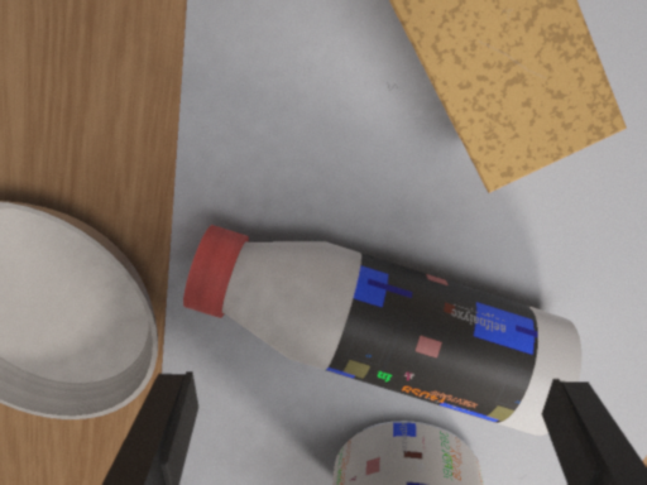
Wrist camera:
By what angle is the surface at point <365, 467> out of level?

90°

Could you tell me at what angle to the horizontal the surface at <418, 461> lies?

90°

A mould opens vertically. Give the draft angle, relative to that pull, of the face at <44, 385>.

32°

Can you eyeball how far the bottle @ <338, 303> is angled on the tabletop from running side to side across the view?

16°

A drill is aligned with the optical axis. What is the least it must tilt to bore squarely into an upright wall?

61°

